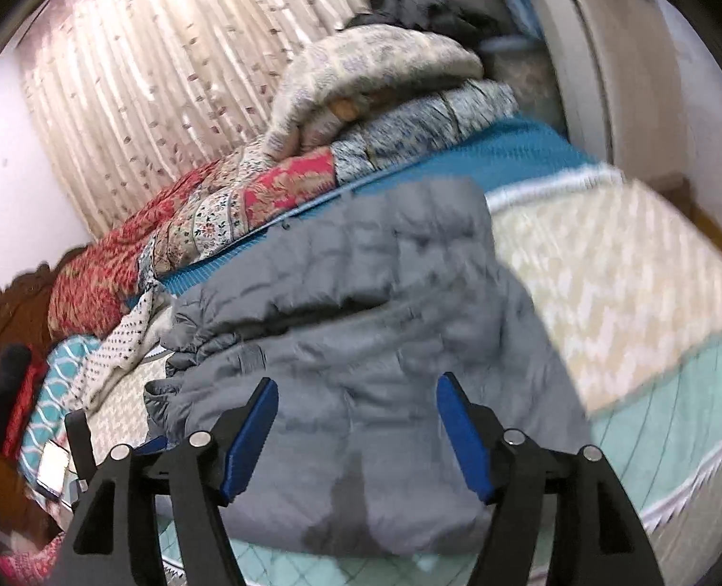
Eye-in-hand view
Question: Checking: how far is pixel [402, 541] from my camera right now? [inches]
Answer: 4.9 in

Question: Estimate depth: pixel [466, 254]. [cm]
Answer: 24.0 cm

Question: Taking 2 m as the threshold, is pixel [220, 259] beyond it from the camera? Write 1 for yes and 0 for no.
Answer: 0

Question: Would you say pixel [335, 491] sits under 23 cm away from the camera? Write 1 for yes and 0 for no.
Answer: 1

